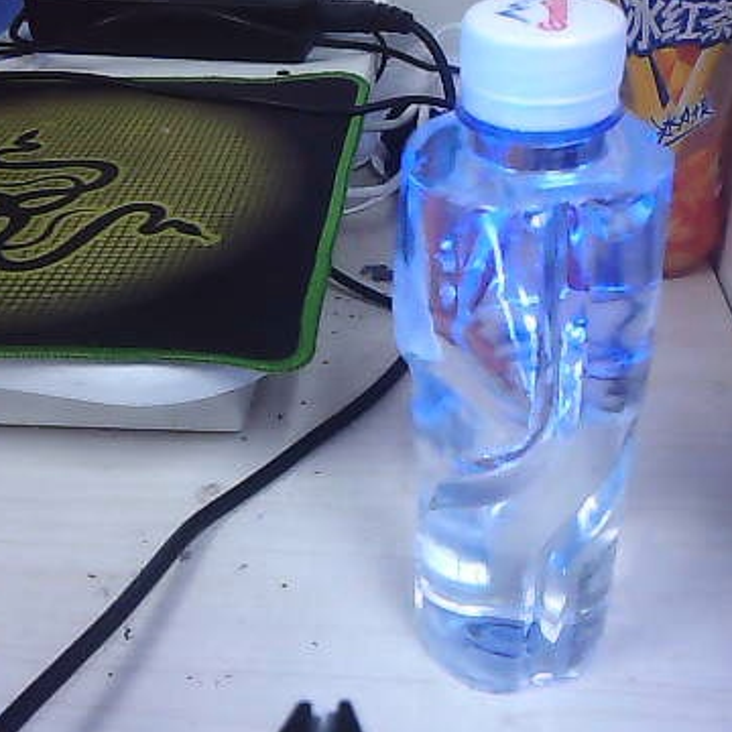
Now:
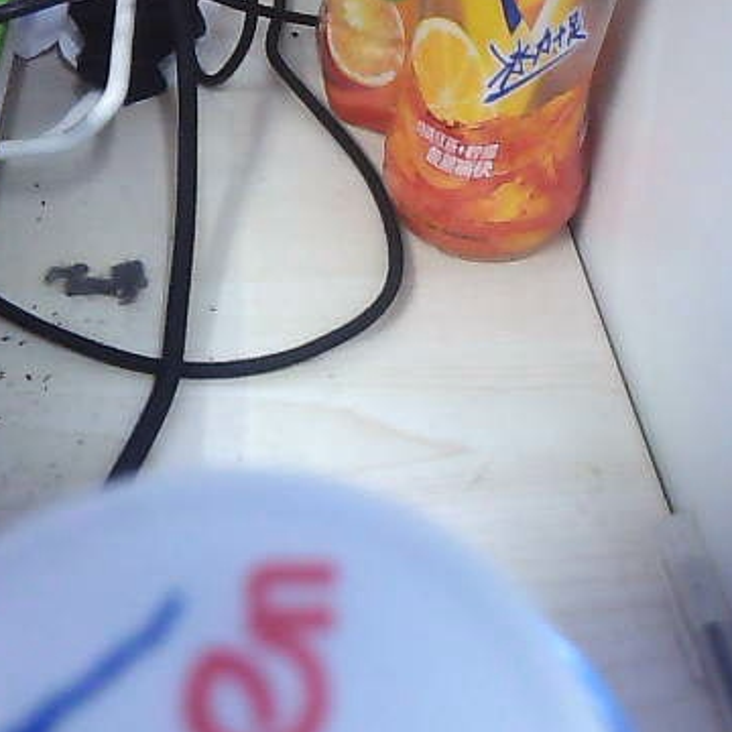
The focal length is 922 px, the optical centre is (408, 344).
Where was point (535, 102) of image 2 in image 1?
[681, 156]
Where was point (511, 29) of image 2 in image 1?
[663, 106]
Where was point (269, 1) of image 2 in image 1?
hidden
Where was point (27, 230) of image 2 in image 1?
[349, 250]
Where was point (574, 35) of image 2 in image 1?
[705, 112]
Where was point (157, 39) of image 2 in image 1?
hidden
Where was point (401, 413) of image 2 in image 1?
hidden
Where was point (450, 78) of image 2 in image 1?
hidden
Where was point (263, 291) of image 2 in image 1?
hidden
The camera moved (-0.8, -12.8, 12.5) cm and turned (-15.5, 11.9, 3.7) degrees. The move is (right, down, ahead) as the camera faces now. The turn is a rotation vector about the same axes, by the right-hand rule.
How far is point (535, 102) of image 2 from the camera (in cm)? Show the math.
In image 1: (681, 156)
Lens distortion: small
Without the rotation = (681, 156) rotated by (15.5, -11.9, -3.7) degrees = (476, -126)
Disparity in y = -126 - 102 = -228 px
Pixels from centre = -126 - 344 = -470 px
Depth = (focal length × move down - pixels from centre × move ahead) / disparity = (922 × (-12.8) - (-470) × 12.5) / (-228) = (-11801.6 - (-5875)) / (-228) = -5926.6 / (-228) = 26.0 cm
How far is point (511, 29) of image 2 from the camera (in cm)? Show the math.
In image 1: (663, 106)
Lens distortion: small
Without the rotation = (663, 106) rotated by (15.5, -11.9, -3.7) degrees = (457, -186)
Disparity in y = -186 - 29 = -215 px
Pixels from centre = -186 - 344 = -530 px
Depth = (focal length × move down - pixels from centre × move ahead) / disparity = (922 × (-12.8) - (-530) × 12.5) / (-215) = (-11801.6 - (-6625)) / (-215) = -5176.6 / (-215) = 24.1 cm
